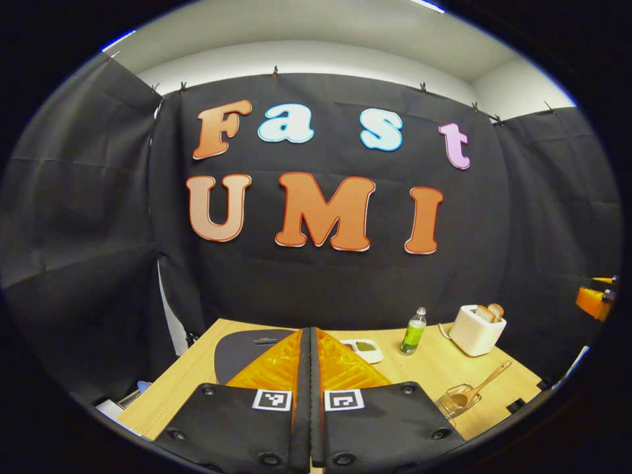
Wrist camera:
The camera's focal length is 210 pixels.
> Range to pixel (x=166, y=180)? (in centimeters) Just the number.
80.7
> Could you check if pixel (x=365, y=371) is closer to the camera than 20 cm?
yes
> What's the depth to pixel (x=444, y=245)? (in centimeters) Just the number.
80.2
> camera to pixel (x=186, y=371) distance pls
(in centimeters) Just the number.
40.8
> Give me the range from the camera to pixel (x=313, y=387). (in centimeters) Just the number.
7.0
